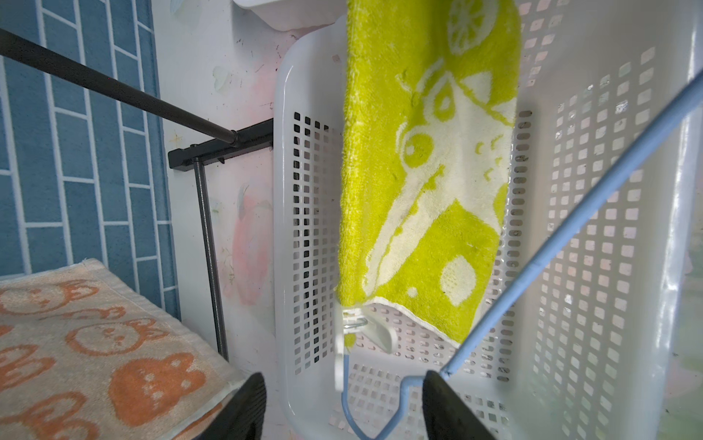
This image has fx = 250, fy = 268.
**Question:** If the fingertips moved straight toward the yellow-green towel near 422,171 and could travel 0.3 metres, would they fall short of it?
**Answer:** no

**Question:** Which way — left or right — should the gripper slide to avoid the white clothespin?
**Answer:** left

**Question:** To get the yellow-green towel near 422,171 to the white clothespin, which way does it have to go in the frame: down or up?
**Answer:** down

